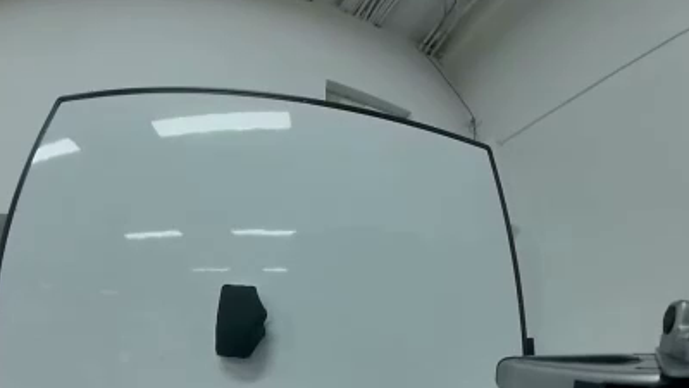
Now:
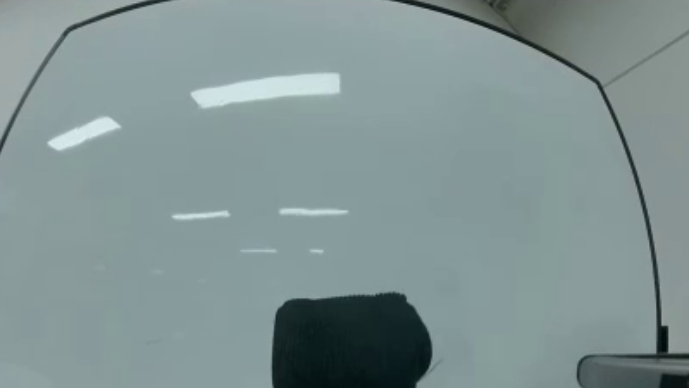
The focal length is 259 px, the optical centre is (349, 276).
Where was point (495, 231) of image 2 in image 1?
[371, 285]
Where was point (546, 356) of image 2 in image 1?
[409, 360]
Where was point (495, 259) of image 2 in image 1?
[370, 302]
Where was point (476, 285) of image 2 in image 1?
[357, 319]
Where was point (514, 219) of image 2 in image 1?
[385, 276]
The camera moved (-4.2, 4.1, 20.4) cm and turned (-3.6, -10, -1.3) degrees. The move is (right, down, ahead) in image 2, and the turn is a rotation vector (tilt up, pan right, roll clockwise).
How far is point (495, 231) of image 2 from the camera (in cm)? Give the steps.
Match in image 1: (371, 285)
Lens distortion: too large to triangulate
Depth by eye ~ 27.8 cm
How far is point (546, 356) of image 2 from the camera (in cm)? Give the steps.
Match in image 1: (409, 360)
Lens distortion: too large to triangulate
Depth by eye ~ 26.5 cm
